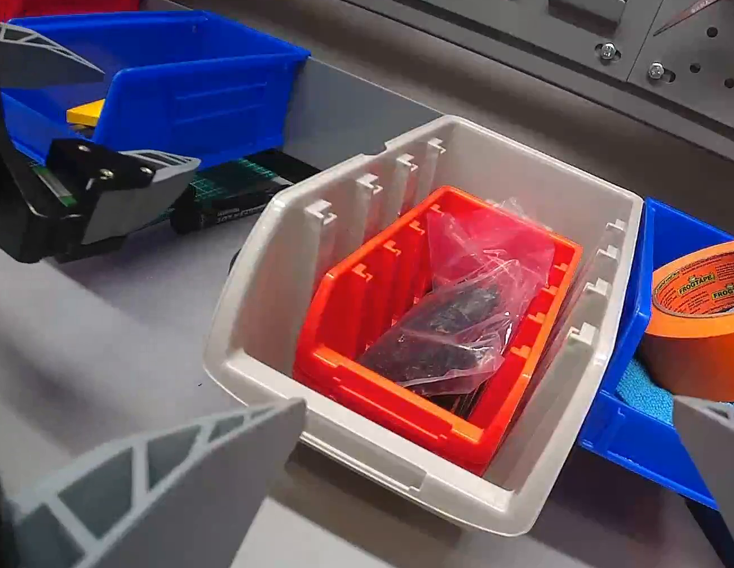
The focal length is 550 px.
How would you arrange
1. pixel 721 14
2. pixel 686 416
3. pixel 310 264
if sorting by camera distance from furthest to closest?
pixel 721 14
pixel 310 264
pixel 686 416

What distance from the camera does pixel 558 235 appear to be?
1.114ft

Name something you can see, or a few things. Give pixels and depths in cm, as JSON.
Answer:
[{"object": "beige tool box", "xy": [263, 326], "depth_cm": 24.8}]

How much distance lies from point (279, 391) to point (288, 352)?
0.136 ft

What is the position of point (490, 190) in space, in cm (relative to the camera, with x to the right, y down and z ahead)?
(8.4, -6.6, 37.7)

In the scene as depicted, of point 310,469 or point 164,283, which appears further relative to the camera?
point 164,283

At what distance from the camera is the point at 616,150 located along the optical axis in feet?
1.22

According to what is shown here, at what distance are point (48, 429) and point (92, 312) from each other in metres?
0.10

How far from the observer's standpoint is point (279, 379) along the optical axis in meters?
0.23

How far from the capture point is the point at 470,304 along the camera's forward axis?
0.988 feet

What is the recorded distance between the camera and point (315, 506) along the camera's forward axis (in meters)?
0.29

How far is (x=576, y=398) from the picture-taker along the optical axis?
7.51 inches

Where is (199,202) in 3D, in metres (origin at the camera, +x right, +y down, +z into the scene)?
(-0.137, -0.065, 0.465)

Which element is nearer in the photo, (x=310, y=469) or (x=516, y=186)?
(x=310, y=469)

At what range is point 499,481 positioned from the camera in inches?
9.28

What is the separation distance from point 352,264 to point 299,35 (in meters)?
0.29

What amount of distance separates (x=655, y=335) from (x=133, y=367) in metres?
0.29

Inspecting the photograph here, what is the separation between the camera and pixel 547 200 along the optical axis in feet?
1.19
